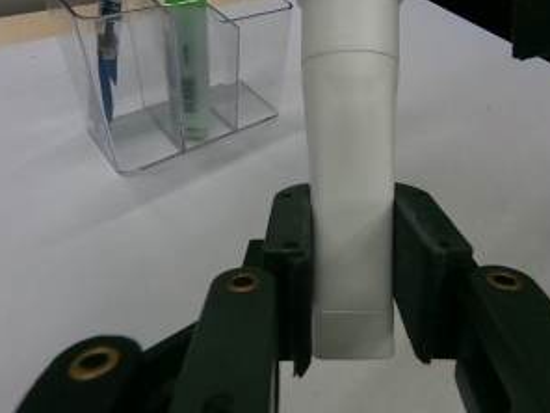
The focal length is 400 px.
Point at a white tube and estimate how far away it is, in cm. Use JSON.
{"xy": [350, 153], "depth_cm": 8.4}
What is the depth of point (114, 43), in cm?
19.2
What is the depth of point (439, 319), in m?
0.069
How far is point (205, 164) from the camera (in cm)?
26.9
